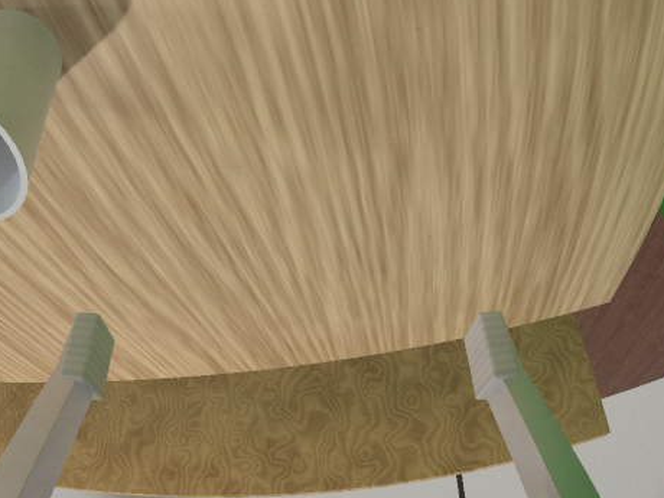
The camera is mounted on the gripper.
the point at (61, 251) ahead of fingertips along the gripper's pointing direction = 5.3in
the point at (555, 172) side-to-side offset from the gripper axis = right: 6.6in
lateral correction for the point at (61, 251) = left: 6.3in
the point at (555, 172) camera depth = 10.6in
sideways offset of the point at (582, 215) from fingertips = right: 8.4in
